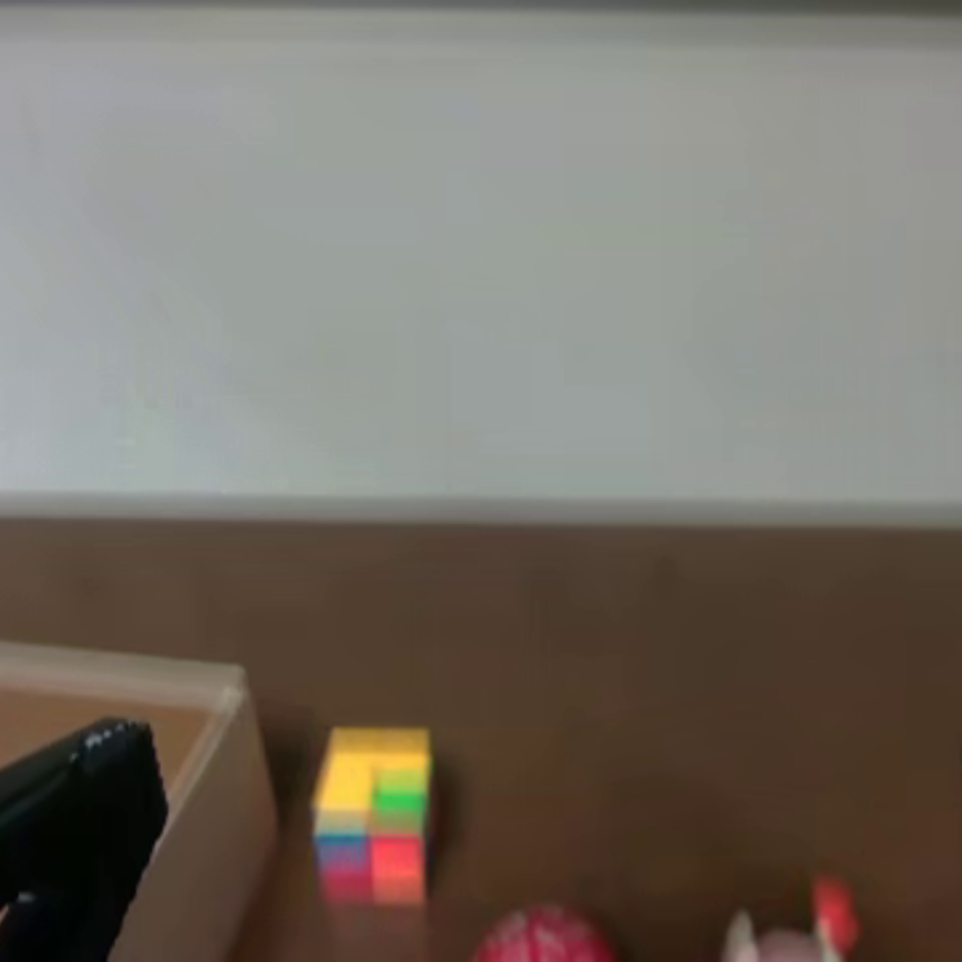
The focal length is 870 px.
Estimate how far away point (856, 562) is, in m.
0.662
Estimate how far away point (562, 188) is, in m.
0.587
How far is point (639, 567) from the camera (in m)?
0.649
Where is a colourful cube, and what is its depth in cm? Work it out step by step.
Position in the image: (370, 792)
Endpoints: (372, 730), (372, 899)
Span in pixels = 899 - 730 = 169 px
True span ≈ 7.8 cm
Depth = focal length * true span / span in pixels = 870 * 7.8 / 169 = 40.2 cm
